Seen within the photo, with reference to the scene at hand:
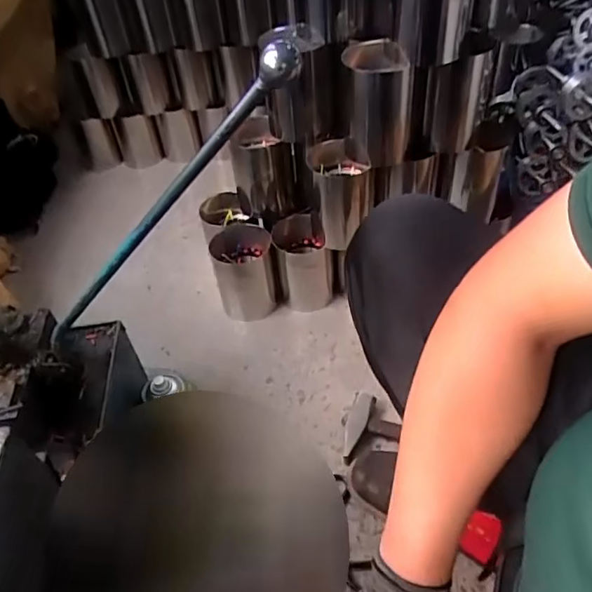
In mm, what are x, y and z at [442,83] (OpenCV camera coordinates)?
(227, -331, 838)

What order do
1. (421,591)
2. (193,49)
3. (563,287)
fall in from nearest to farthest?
(563,287) < (421,591) < (193,49)

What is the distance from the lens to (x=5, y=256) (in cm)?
128.0

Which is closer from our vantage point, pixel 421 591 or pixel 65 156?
pixel 421 591

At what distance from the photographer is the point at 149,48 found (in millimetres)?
1327

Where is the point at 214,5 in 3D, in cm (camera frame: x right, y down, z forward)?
(-18.9, -67.9, 126.0)

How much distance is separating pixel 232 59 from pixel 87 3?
0.356m

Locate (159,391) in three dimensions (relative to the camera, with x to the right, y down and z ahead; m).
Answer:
(-0.202, 0.141, 0.798)

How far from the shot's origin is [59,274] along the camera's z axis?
56.83 inches

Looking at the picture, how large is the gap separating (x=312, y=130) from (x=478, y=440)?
791 mm

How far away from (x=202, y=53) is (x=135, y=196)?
1.449 ft

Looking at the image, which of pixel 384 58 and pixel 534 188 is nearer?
pixel 384 58

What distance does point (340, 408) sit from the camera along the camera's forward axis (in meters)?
0.949

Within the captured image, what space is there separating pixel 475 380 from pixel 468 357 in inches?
0.77

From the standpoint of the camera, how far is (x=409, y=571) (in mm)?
441

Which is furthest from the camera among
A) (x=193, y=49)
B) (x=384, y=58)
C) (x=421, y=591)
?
(x=193, y=49)

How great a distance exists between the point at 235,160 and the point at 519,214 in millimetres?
557

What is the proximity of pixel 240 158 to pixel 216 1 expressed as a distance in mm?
475

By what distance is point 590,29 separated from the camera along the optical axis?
3.220ft

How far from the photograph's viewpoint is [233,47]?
1364mm

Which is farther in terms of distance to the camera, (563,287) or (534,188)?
(534,188)

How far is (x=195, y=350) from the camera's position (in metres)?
1.073

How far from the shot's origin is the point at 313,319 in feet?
3.591
